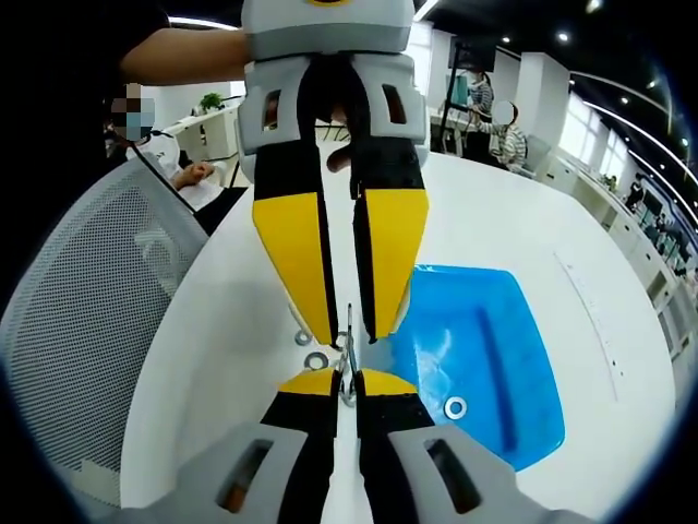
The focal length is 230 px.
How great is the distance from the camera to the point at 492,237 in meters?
0.31

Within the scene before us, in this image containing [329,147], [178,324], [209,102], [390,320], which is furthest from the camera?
[209,102]

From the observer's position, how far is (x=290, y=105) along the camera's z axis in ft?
0.23

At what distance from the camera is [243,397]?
0.474ft

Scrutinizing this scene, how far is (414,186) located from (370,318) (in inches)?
1.79

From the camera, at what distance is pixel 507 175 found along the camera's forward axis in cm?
58.3

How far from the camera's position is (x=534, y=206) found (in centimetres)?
43.6

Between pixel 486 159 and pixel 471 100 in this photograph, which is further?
pixel 486 159

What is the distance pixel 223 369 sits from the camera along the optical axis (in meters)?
0.16

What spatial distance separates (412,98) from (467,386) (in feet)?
0.66

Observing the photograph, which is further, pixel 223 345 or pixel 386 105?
pixel 223 345

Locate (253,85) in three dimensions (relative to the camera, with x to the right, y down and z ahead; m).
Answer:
(-0.043, -0.081, 0.073)

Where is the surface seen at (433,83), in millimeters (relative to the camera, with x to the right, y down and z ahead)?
(1416, -3136, 2830)

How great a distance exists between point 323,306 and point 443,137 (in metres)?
2.18

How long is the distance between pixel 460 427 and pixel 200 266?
0.32 meters

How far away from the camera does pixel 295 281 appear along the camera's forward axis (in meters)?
0.07

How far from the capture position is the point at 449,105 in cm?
131.0
